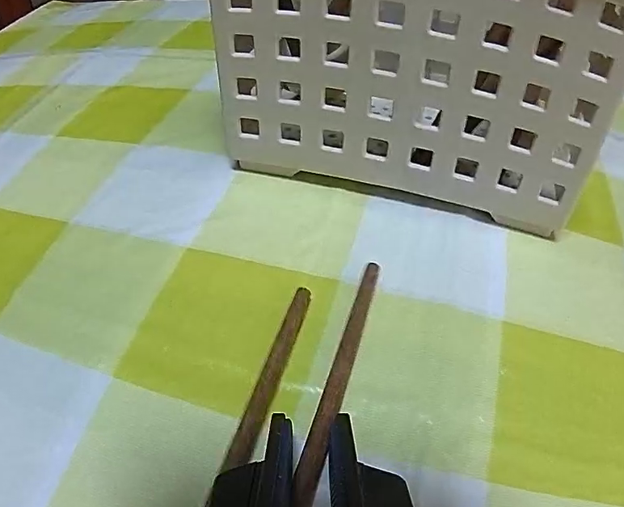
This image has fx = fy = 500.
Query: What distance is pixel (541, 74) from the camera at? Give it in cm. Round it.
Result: around 14 cm
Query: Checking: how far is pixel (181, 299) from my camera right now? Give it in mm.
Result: around 162 mm
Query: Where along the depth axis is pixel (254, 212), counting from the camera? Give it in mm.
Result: around 194 mm
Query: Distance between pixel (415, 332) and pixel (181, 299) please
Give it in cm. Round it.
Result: around 8 cm
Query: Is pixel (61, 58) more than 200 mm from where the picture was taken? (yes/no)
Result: yes
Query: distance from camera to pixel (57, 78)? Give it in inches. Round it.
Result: around 12 in
